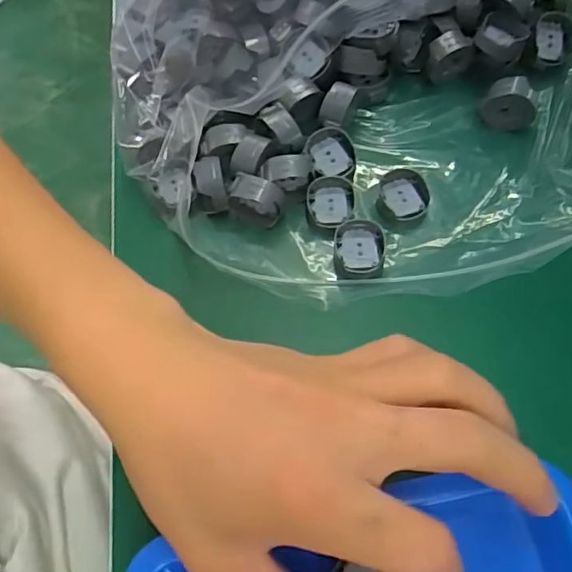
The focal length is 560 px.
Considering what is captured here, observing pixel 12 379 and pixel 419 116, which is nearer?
pixel 419 116

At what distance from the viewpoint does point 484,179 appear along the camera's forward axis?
0.299 metres

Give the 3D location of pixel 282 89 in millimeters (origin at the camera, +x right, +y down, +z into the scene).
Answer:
(-2, -103, 292)

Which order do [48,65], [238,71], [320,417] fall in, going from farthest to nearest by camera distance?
[48,65], [238,71], [320,417]

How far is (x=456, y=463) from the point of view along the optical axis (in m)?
0.183

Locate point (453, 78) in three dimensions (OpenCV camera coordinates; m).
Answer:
(0.098, -0.121, 0.326)

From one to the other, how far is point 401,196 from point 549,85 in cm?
12.1

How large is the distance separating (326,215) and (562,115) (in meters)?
0.141

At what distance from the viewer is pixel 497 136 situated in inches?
12.24

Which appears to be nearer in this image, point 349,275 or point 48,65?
point 349,275

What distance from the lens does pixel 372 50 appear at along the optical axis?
0.303 metres

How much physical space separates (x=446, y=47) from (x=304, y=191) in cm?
11.2

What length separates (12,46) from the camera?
1.345 metres

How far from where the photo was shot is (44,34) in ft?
4.398

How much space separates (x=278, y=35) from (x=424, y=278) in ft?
0.533

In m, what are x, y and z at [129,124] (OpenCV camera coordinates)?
(-0.082, -0.084, 0.291)

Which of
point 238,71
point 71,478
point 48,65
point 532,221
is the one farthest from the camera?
point 48,65

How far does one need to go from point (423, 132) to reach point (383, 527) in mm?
222

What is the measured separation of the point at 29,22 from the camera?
4.473 ft

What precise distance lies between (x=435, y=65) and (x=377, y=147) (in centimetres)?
5.6

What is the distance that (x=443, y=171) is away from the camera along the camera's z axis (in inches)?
11.91

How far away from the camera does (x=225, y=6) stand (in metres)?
0.318

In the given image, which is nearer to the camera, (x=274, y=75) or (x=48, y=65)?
(x=274, y=75)
